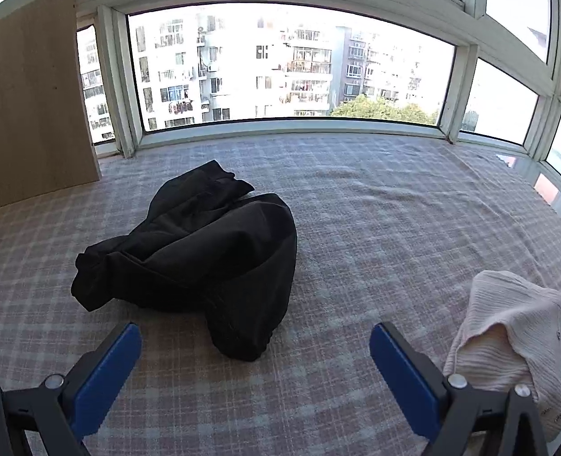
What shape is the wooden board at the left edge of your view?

The part I can see is flat with straight edges, roughly rectangular.

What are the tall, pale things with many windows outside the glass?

Apartment buildings.

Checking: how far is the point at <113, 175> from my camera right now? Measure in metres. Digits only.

0.465

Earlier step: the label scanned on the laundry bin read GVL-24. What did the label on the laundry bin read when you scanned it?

GVL-24

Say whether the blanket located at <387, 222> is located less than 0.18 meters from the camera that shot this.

No

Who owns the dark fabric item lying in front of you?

I can't tell who owns it from the photo.

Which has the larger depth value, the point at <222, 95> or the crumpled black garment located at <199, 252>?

point at <222, 95>

